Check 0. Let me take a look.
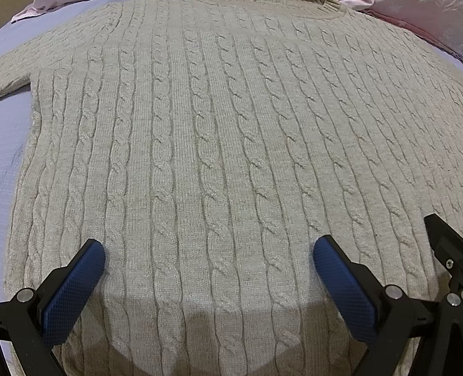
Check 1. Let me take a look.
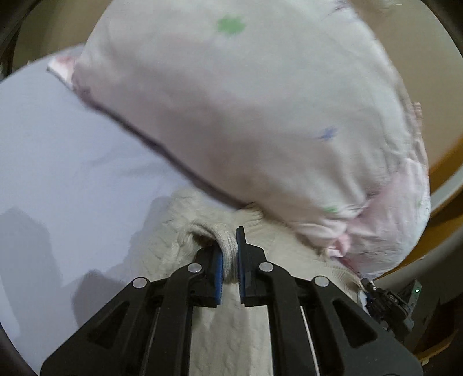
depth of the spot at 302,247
27.1cm
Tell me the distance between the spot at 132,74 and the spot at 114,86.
3.1cm
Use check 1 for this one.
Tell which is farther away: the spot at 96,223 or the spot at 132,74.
the spot at 132,74
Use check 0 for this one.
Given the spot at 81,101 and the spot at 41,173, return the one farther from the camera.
the spot at 81,101
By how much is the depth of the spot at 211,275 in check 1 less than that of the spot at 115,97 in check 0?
8.0cm
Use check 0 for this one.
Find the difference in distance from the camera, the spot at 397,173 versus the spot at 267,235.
2.2cm
